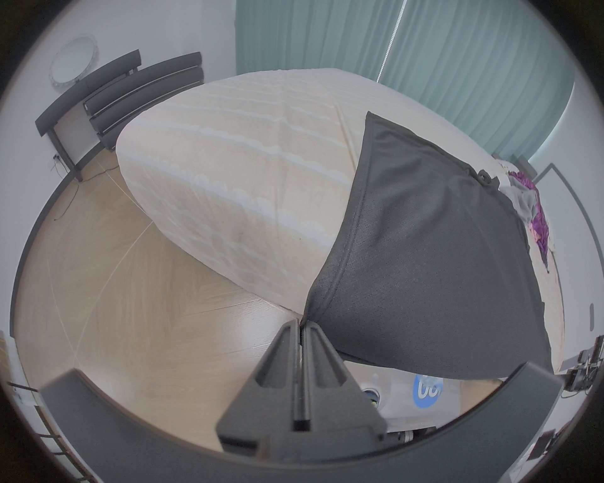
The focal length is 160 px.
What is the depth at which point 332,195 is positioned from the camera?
163mm

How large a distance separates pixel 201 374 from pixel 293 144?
0.638 meters

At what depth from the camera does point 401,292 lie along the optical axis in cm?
12.7

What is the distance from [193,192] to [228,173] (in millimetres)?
57

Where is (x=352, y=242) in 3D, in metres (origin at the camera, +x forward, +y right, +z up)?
(0.138, 0.044, -0.001)

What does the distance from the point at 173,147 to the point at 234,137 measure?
0.095m

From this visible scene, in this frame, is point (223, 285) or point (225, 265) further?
point (223, 285)

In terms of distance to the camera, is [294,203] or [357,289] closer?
[357,289]

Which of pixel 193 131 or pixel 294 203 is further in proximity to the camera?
pixel 193 131

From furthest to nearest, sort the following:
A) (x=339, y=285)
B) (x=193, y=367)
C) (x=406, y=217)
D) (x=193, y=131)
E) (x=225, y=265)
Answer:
(x=193, y=367)
(x=225, y=265)
(x=193, y=131)
(x=406, y=217)
(x=339, y=285)

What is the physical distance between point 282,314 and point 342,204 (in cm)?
43.5

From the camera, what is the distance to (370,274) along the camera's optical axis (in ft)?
0.431

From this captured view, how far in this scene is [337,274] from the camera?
0.127 metres

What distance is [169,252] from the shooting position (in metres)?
0.521

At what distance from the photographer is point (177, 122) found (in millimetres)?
199

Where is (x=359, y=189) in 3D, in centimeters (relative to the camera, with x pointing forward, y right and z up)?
(16.7, 6.3, 5.6)

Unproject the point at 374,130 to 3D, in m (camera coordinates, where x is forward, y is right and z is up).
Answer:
(0.236, 0.127, 0.193)

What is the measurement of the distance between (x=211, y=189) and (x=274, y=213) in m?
0.083

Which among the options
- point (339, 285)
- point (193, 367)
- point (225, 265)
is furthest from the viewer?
point (193, 367)

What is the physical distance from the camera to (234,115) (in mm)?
218

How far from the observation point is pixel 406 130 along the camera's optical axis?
236 mm

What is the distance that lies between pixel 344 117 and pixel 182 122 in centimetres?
29.8

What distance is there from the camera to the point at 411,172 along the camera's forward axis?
0.183 metres
